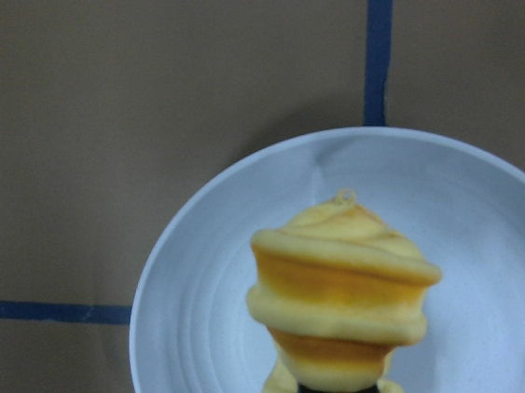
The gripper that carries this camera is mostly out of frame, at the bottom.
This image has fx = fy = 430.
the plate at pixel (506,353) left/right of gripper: Right
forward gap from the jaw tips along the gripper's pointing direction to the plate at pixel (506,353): 3cm
